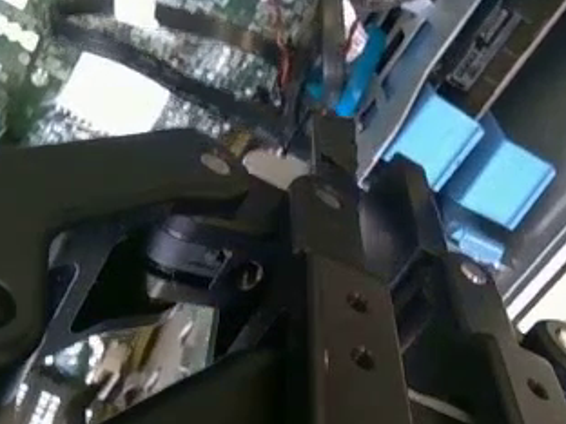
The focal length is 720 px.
Q1. Is the gap between the camera and the point at (434, 287) smaller than 60 millimeters? True or false?
A1. false

Q2. Which is closer to where the photo was taken from, the point at (383, 408) or the point at (454, 261)?
A2. point at (383, 408)

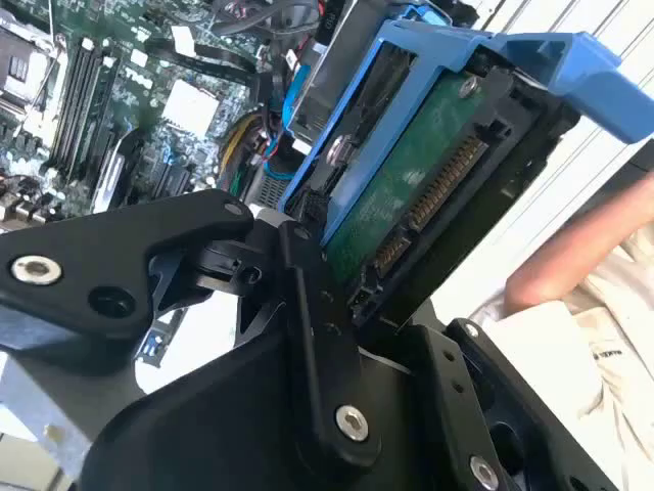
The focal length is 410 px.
Q3. Is the gap between the camera and the point at (314, 241) smaller than 270 millimeters? True or false?
A3. true

Q4. Which is closer to where the photo was taken from, the point at (240, 186) or the point at (35, 291)?
A4. point at (35, 291)

